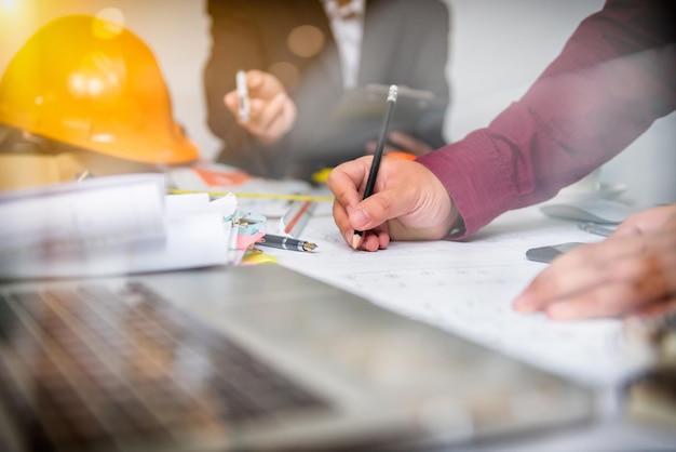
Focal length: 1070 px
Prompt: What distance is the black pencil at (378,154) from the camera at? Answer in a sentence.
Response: The scene depth at the black pencil at (378,154) is 969 mm.

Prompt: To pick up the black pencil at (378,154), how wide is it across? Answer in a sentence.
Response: From the image, the width of the black pencil at (378,154) is estimated at 6 mm.

